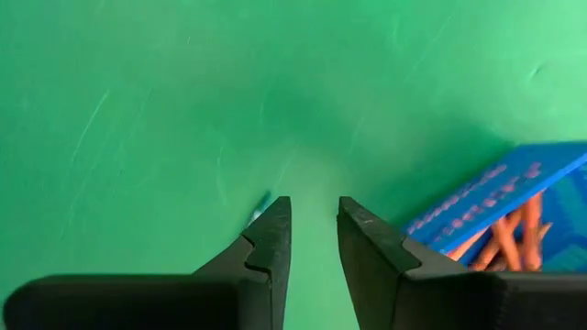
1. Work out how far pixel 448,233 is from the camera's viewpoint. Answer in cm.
16.7 centimetres
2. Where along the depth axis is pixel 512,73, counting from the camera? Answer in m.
0.193 metres
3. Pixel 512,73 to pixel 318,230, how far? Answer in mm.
165 millimetres
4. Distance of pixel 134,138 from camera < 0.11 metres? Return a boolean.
False
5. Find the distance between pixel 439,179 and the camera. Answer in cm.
20.6 centimetres
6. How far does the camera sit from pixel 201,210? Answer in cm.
20.1 centimetres
